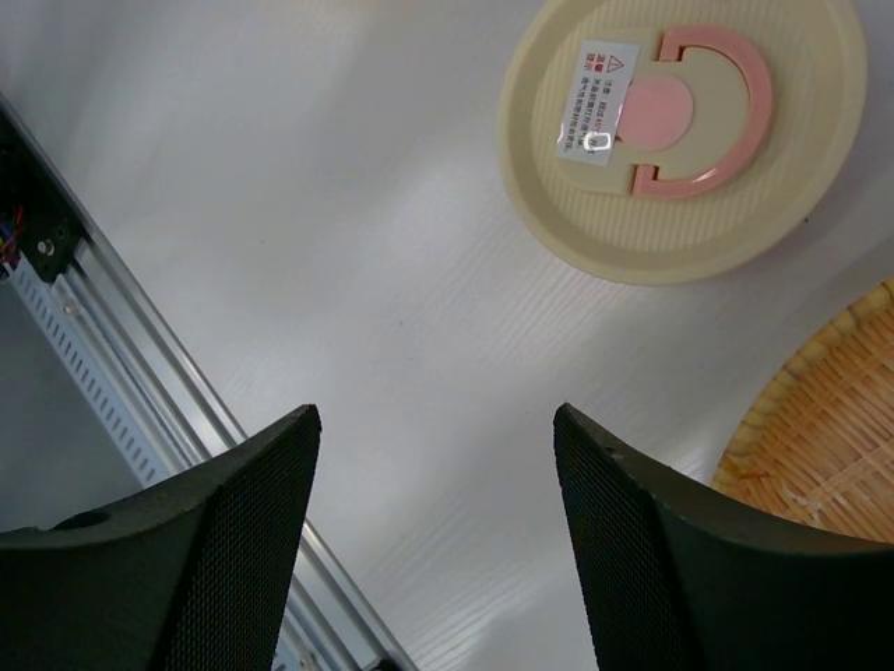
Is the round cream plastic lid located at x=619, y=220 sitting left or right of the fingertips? right
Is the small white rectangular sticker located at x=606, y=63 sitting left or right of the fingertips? right
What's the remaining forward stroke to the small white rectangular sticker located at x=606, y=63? approx. 4.3in
